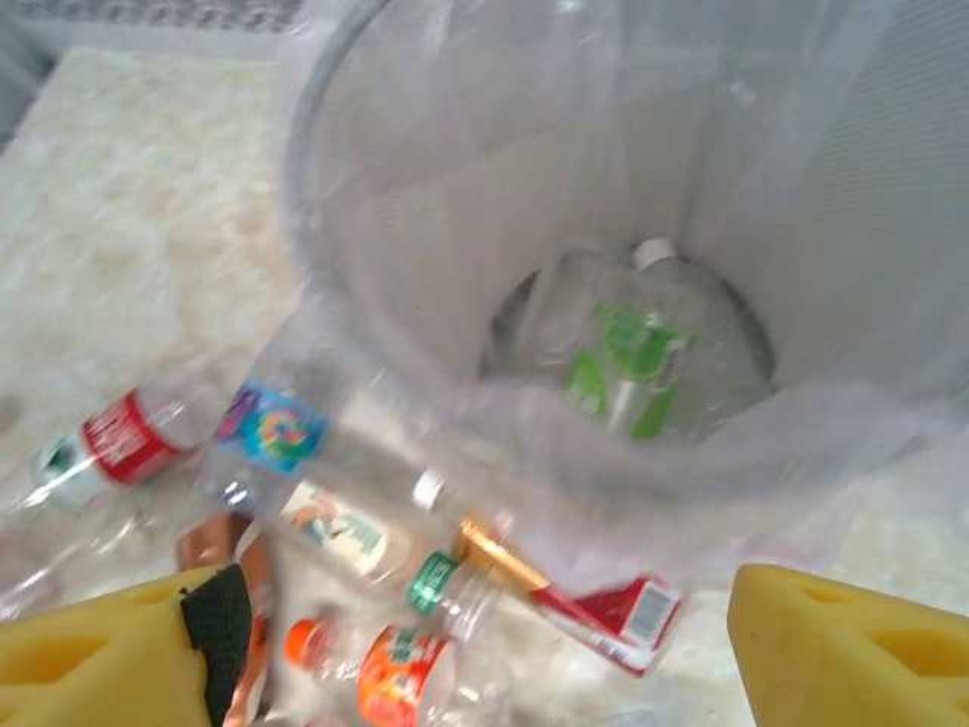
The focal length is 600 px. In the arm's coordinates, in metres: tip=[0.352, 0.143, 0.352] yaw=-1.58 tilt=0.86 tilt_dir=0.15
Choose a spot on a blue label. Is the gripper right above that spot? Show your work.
Blue label: pixel (270, 427)
Going straight down, the gripper lands at: (569, 612)
Error right in the picture ≈ -0.201 m
Error up in the picture ≈ 0.120 m
Picture right, in the arm's axes = (cos(yaw), sin(yaw)) = (cos(-1.58), sin(-1.58)) = (-0.009, -1.000)
Picture up, in the arm's axes = (-sin(yaw), cos(yaw)) = (1.000, -0.009)
Move = error right × picture right + error up × picture up = -0.201 × (-0.009, -1.000) + 0.120 × (1.000, -0.009) = (0.122, 0.200) m
Goal = tip + move = (0.352, 0.143) + (0.122, 0.200) = (0.474, 0.343) m
Length of the move = √(0.122² + 0.200²) = 0.234 m
Lined up (within 0.02 m)? 0.234 ≥ 0.02, so no
